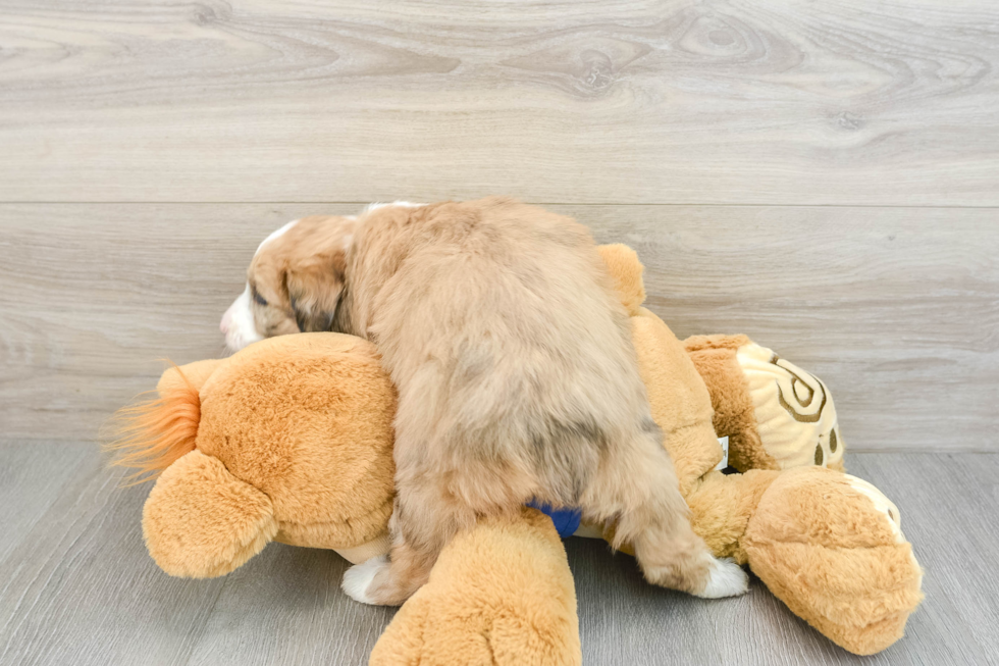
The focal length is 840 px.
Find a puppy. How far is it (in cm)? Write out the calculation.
Position in the image: (486, 377)
Opposite edges: (303, 218), (735, 594)
Size in pixels = √((735 − 303)² + (594 − 218)²) = 573 px
Actual size ≈ 40.0 cm
Distance from the camera = focal length × actual size ÷ size in pixels = 840 × 40.0 ÷ 573 = 58.6 cm
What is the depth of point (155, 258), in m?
0.831
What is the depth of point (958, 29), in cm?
74.2
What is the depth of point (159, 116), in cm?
78.0
